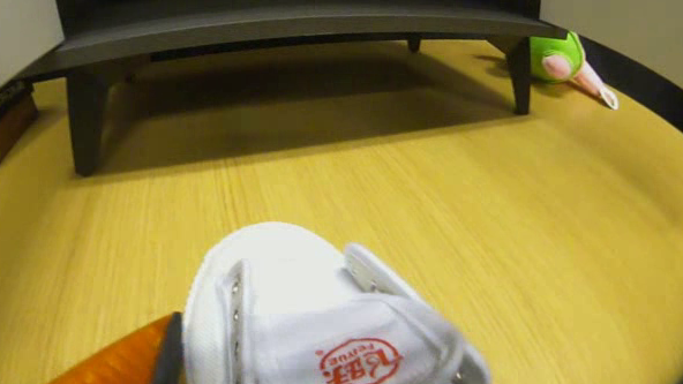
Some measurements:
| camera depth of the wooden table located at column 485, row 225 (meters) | 0.235 |
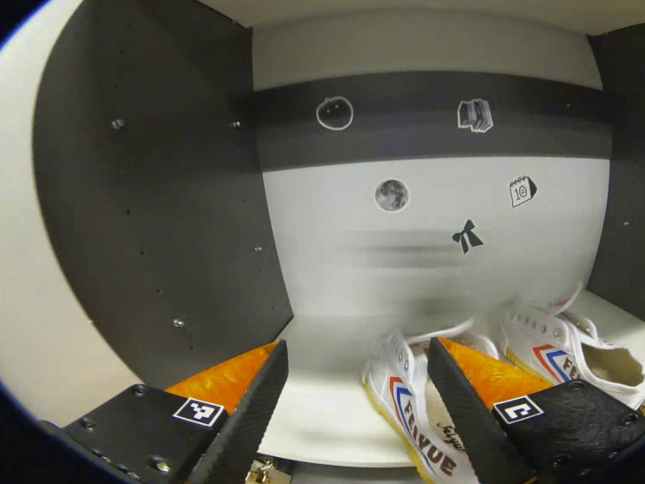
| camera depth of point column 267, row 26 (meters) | 0.241 |
